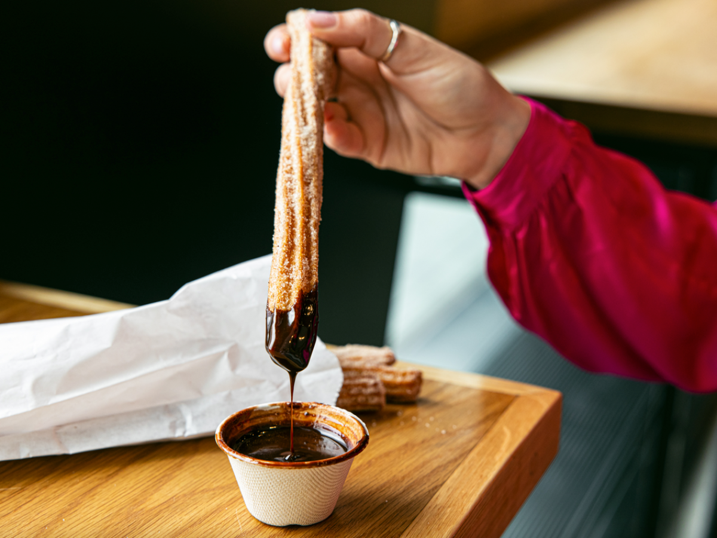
What gripper opening do I need for the churro at <297, 201>? Roughly is fine. Use a full sentence. The span of the churro at <297, 201> from edge to edge is 2 cm.
How big is the churro at <297, 201> along its longest side? Roughly is fine. Use a full sentence. Lengthwise, the churro at <297, 201> comes in at around 19 cm.
How wide is the paper dipping cup at <293, 477>, for grasping purposes? Roughly is fine. Use a full sentence. The paper dipping cup at <293, 477> is roughly 6 cm across.
